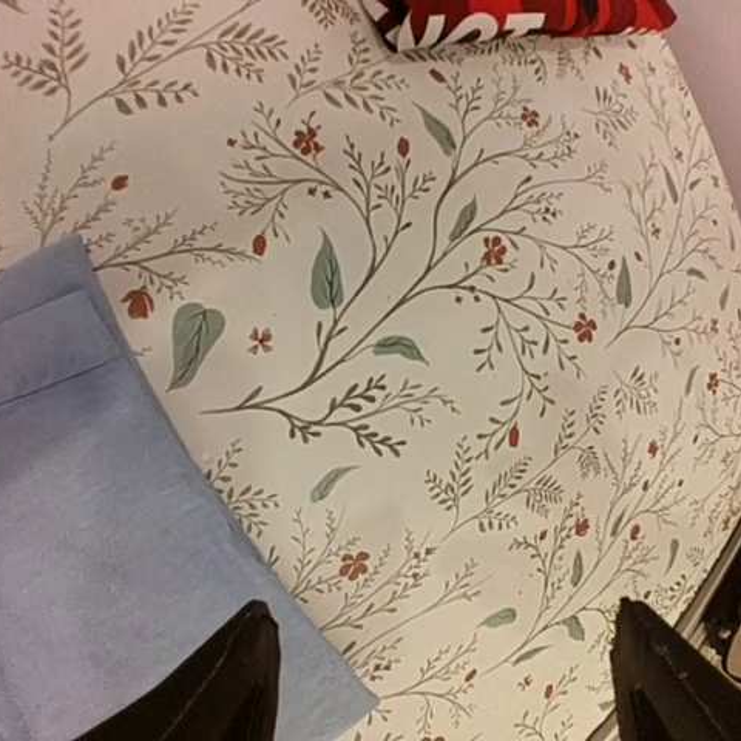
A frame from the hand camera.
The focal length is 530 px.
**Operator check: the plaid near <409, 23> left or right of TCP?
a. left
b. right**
a

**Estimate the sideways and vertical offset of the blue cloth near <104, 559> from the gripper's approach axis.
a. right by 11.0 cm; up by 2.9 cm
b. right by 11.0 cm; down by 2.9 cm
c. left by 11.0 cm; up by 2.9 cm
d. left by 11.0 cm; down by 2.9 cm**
d

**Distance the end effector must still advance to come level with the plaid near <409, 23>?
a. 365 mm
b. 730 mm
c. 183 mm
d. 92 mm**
c

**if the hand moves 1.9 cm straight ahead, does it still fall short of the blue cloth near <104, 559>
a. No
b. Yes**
b

